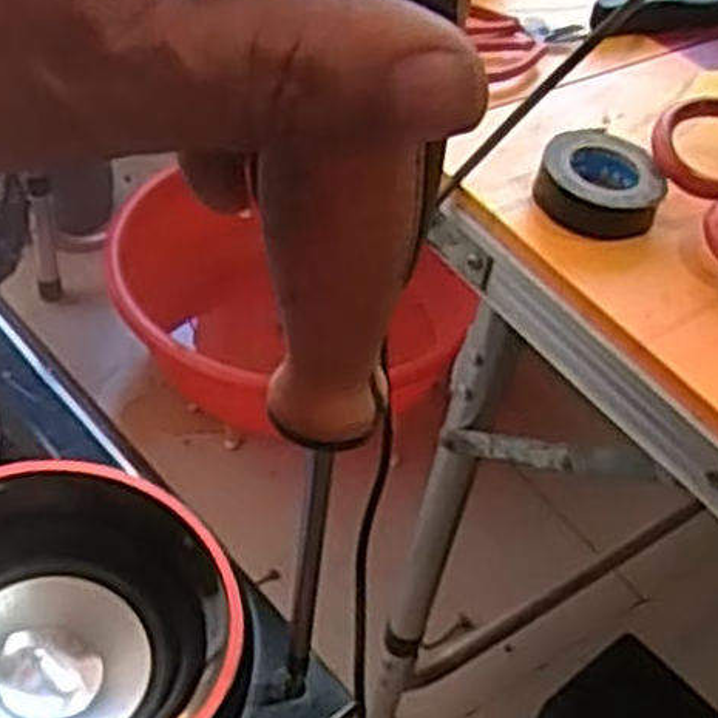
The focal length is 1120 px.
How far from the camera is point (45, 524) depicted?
1.090 ft

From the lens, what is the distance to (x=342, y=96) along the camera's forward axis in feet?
0.55

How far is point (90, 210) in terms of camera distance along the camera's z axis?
4.146 ft

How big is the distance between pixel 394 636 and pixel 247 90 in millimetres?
632

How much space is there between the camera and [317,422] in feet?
0.77

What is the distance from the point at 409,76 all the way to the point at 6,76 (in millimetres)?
59

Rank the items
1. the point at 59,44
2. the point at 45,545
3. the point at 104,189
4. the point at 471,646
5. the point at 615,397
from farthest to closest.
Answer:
the point at 104,189
the point at 471,646
the point at 615,397
the point at 45,545
the point at 59,44

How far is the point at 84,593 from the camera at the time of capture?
0.34 metres

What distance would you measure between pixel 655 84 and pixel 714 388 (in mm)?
210

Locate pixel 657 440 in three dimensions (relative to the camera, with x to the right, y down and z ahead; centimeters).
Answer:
(11.7, 3.2, 44.0)

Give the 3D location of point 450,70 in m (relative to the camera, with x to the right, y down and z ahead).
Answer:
(0.014, -0.043, 0.167)

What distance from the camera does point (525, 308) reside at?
47.7 cm

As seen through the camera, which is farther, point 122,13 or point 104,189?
point 104,189

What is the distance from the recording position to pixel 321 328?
217 millimetres

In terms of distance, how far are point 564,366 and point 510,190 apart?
8.0 centimetres

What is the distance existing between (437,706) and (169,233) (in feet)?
1.83

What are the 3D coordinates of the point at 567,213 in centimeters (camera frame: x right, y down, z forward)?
(8.8, -6.1, 46.9)

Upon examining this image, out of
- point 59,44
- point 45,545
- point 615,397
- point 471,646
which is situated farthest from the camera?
point 471,646

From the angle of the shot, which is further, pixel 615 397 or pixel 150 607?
pixel 615 397

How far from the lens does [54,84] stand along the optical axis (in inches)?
6.42

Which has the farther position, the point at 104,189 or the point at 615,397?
the point at 104,189

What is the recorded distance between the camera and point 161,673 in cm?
32.2

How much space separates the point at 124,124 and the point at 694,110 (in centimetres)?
38.0
